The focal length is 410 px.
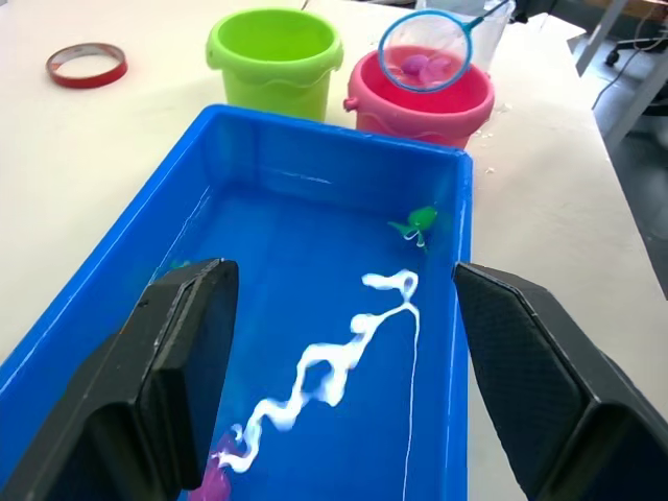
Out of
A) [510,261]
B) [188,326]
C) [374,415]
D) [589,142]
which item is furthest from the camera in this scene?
[589,142]

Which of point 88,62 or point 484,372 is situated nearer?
point 484,372

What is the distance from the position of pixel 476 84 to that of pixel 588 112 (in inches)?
10.08

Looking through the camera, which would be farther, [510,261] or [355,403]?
[510,261]

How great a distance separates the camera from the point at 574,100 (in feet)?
1.648

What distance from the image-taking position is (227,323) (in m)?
0.084

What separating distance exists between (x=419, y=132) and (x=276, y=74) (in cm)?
12.0

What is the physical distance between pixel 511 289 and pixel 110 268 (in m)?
0.196

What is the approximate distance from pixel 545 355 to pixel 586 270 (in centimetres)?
30.0

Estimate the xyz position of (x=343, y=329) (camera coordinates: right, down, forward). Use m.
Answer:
(0.007, 0.047, 0.247)

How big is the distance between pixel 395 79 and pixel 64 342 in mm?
292

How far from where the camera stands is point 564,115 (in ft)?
1.564

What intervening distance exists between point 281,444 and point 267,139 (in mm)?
198

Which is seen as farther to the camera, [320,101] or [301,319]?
[320,101]

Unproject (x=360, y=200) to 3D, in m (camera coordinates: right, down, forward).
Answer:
(0.022, -0.038, 0.309)

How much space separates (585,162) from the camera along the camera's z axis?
0.415m

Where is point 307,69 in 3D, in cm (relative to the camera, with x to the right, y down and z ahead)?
(-1.9, -14.3, 31.7)

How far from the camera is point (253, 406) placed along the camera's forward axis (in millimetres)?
214

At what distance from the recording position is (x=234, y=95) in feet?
1.102

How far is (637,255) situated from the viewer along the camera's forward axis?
1.085 feet

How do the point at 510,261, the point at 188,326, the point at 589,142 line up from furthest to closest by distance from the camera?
the point at 589,142
the point at 510,261
the point at 188,326

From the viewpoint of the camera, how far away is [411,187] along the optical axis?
292 millimetres

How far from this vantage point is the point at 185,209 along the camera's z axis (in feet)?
0.908
